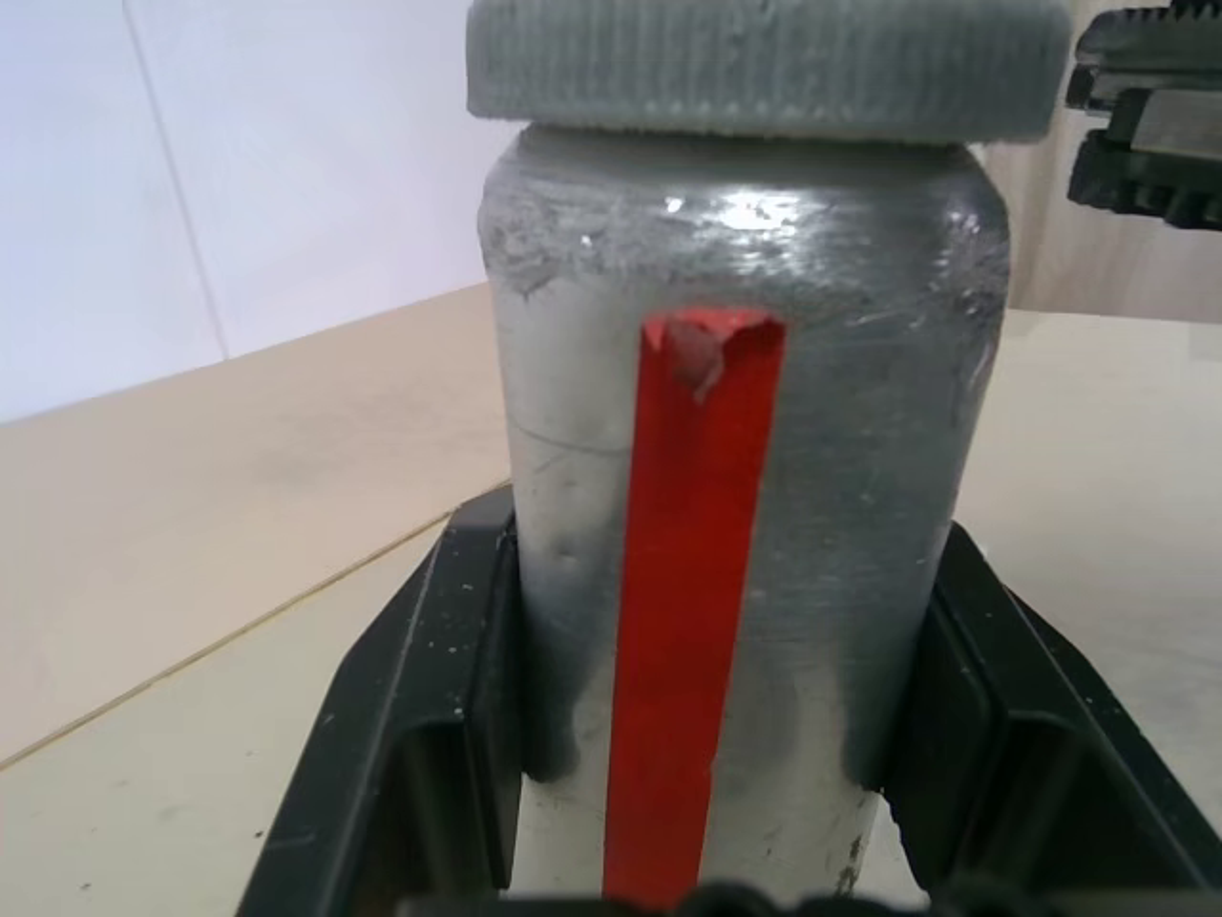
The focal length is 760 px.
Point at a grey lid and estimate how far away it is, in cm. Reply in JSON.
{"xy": [923, 71], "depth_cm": 5.3}
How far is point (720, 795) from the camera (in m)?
0.070
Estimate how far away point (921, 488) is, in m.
0.060
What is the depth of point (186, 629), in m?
0.282
